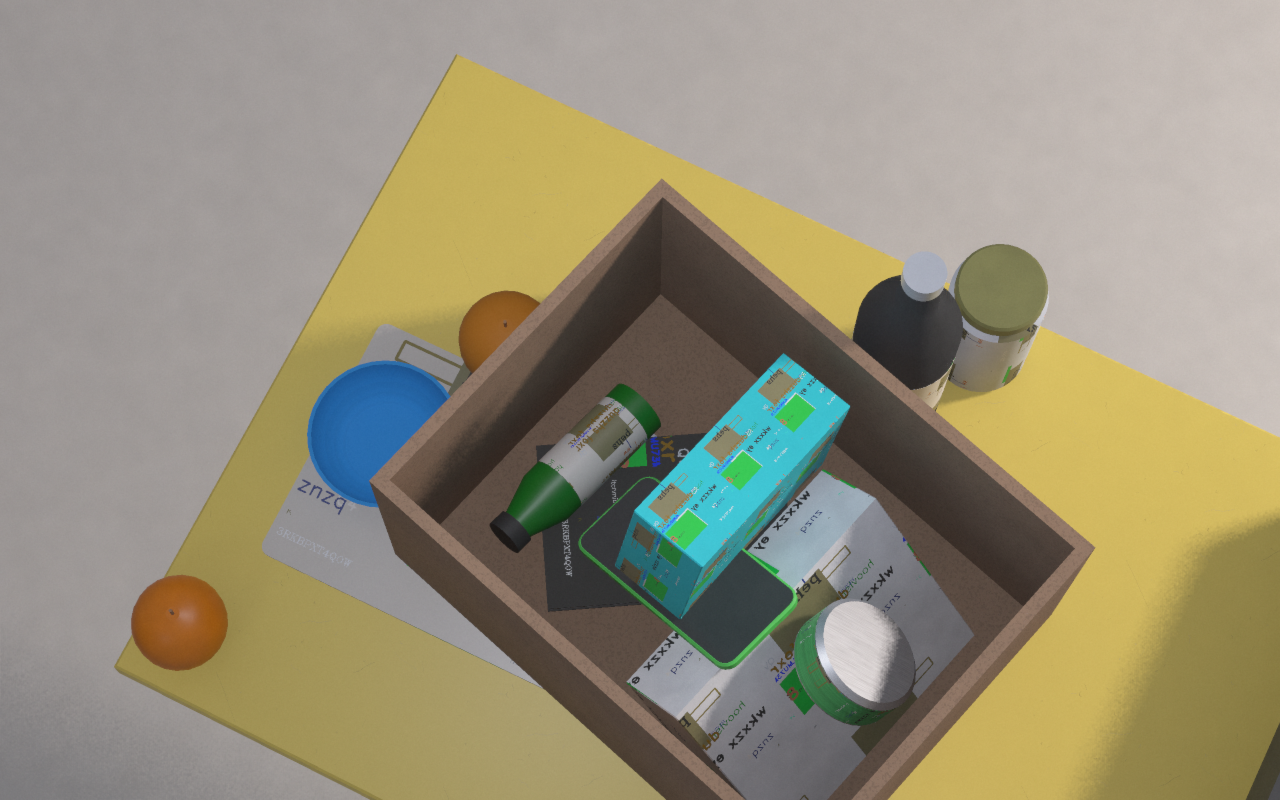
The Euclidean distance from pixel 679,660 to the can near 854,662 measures 0.13 m.
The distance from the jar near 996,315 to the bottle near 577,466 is 0.32 m.
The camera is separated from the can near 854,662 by 1.97 m.
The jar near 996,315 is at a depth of 2.07 m.
